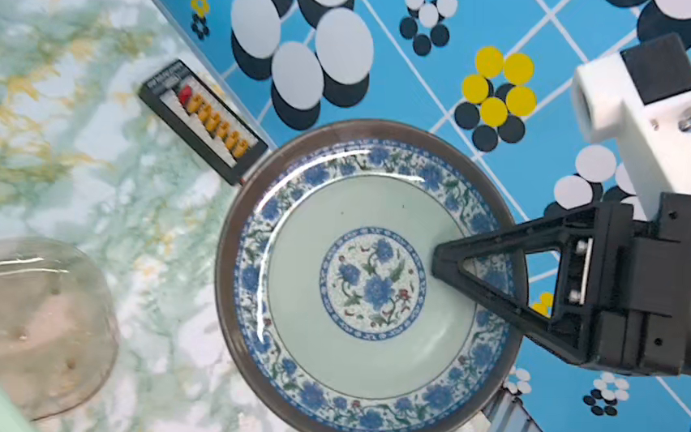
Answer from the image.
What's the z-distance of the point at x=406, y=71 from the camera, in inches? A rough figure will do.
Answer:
24 inches.
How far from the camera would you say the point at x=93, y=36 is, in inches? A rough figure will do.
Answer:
24 inches.
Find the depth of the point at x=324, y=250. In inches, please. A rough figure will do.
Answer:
11 inches.
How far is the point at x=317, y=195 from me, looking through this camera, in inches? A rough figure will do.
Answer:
11 inches.
